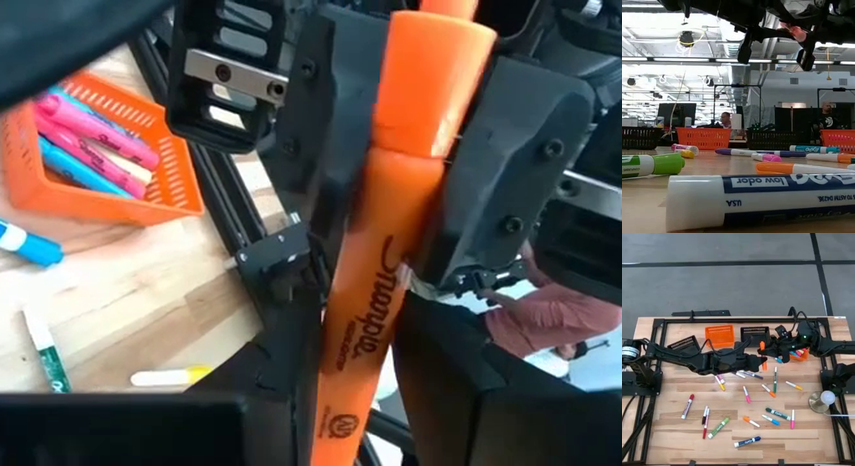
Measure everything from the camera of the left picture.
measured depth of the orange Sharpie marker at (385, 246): 8.4 cm
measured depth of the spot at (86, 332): 30.7 cm
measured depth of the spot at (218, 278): 46.3 cm
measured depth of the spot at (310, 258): 50.3 cm
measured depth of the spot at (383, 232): 8.3 cm
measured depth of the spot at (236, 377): 6.2 cm
